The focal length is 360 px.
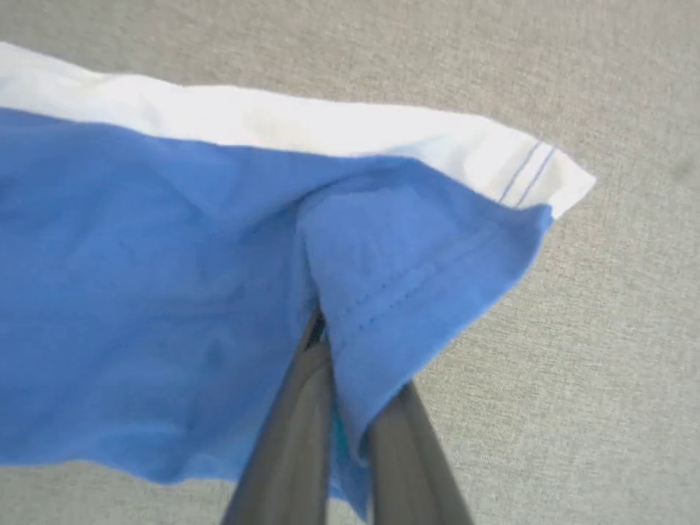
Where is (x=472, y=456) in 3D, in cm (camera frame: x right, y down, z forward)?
(5.4, 8.6, 16.0)

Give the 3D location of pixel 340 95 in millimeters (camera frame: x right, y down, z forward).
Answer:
(-4, -67, 144)

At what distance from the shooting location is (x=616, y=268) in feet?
0.559

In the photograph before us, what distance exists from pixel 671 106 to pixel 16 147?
0.285m

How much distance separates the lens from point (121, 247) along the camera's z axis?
0.130 meters

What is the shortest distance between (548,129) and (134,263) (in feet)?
0.598

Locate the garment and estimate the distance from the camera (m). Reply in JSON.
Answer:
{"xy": [86, 292], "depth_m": 0.130}

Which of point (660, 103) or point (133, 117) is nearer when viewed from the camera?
point (133, 117)

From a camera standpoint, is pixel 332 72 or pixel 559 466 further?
pixel 559 466

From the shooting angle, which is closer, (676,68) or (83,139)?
(83,139)

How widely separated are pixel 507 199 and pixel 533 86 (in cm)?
5.4

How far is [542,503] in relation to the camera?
0.554 ft

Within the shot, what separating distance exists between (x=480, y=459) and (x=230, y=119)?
178 mm

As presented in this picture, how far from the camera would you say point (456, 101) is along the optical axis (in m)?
0.153

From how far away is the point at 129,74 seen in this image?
0.422ft

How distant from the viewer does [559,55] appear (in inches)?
6.44

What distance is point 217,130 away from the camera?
0.136 m

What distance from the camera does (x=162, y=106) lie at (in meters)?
0.131
